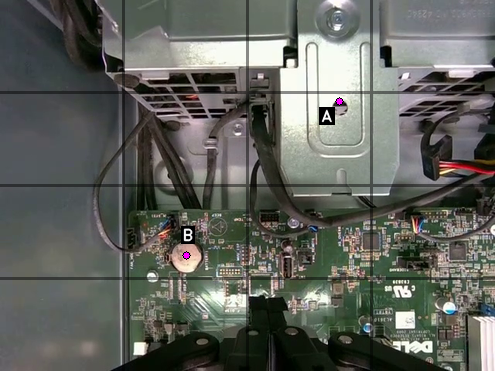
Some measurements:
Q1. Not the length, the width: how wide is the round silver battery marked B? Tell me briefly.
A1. Approximately 2.2 centimetres.

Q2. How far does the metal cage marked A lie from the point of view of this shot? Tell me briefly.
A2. The metal cage marked A sits about 12.4 centimetres away.

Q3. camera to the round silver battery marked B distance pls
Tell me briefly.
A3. The round silver battery marked B sits about 19.8 centimetres away.

